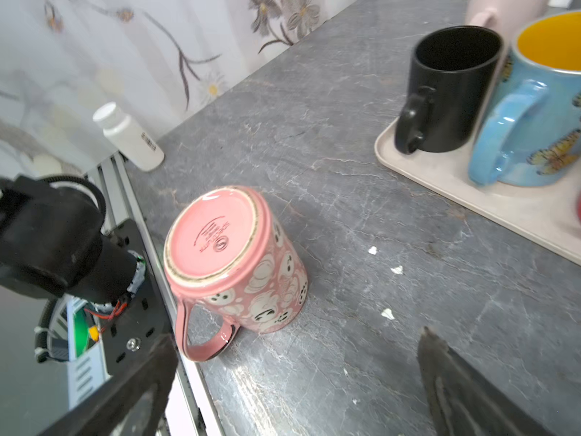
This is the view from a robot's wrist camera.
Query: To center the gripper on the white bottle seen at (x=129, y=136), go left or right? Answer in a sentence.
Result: To center on the white bottle seen at (x=129, y=136), the arm must translate left.
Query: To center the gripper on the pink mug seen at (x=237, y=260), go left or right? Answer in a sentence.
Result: To center on the pink mug seen at (x=237, y=260), the arm must translate left.
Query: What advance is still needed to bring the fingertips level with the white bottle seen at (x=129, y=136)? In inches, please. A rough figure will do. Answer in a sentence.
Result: Measured along the approach axis, the fingertips are short of the white bottle seen at (x=129, y=136) by 14 inches.
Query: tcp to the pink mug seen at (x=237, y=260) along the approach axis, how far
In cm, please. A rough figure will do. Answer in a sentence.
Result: Moving straight along its axis, the tool tip reaches the level of the pink mug seen at (x=237, y=260) after 7 centimeters.
